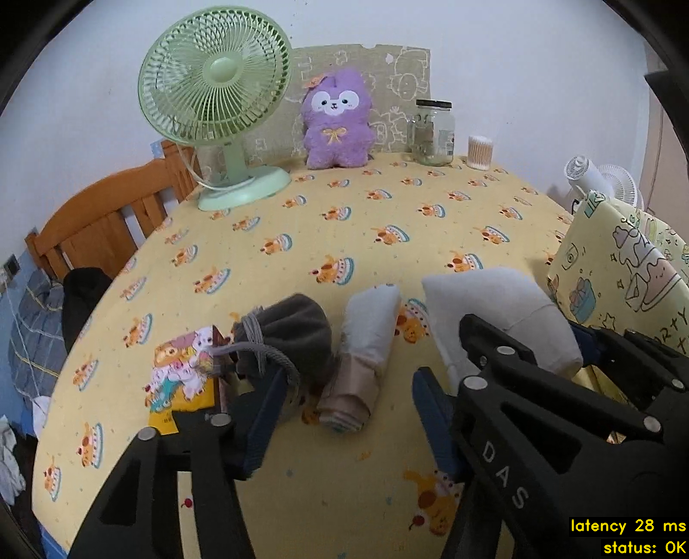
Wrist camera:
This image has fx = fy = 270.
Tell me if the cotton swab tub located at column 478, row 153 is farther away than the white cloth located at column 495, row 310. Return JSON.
{"estimate": true}

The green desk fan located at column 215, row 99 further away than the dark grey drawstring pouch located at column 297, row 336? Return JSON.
{"estimate": true}

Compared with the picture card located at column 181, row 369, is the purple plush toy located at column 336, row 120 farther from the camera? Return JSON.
{"estimate": true}

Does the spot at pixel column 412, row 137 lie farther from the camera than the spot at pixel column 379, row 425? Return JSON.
{"estimate": true}

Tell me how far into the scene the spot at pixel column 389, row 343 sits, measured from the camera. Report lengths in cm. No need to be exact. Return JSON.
{"estimate_cm": 15}

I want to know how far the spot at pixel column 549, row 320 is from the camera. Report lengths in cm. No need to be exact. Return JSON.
{"estimate_cm": 10}

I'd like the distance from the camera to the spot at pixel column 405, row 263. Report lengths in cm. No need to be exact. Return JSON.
{"estimate_cm": 23}

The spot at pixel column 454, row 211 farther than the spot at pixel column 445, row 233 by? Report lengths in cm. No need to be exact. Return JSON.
{"estimate_cm": 4}

